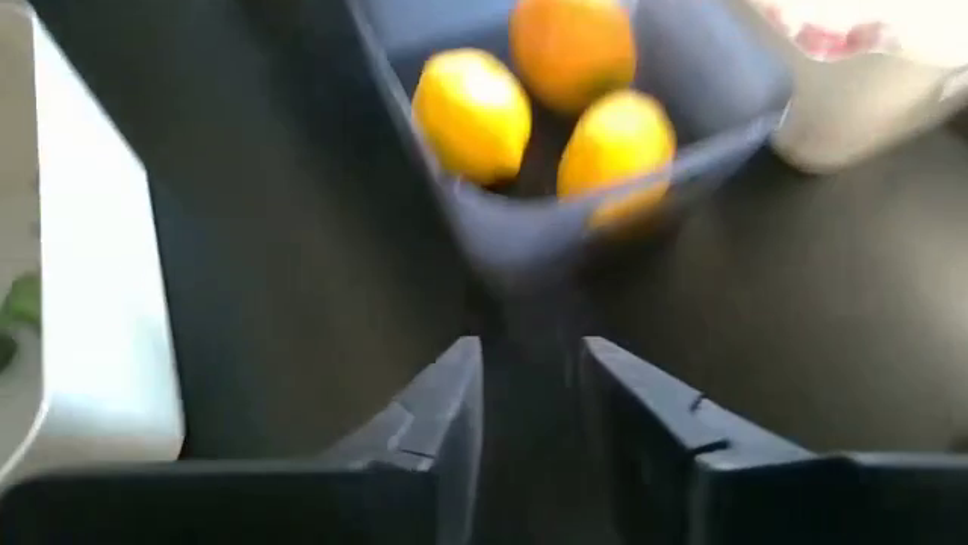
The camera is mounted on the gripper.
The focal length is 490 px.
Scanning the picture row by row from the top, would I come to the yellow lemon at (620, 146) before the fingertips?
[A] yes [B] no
A
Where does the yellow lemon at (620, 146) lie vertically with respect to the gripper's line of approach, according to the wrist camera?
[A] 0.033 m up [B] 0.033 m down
A
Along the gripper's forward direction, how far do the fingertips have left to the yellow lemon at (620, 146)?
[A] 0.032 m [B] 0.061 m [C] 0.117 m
C
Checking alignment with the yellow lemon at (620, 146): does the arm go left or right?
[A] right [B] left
A
